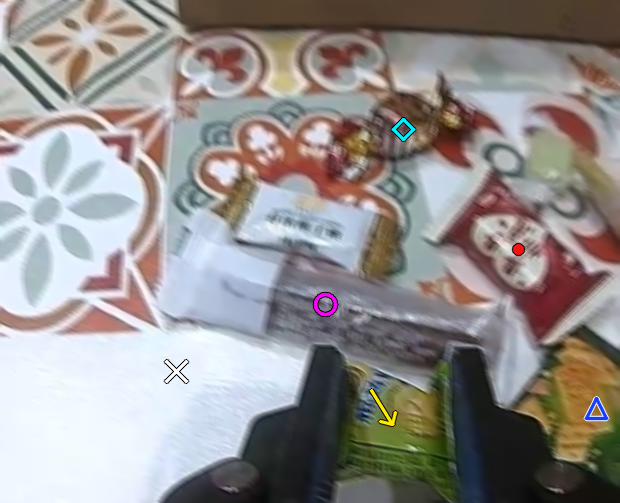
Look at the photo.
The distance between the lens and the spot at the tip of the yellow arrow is 11 cm.
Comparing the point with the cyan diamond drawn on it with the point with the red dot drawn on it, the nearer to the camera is the point with the red dot drawn on it.
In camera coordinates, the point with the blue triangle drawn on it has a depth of 15 cm.
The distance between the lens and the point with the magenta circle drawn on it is 17 cm.
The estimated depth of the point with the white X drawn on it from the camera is 17 cm.
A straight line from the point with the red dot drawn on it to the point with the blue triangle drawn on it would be 5 cm long.
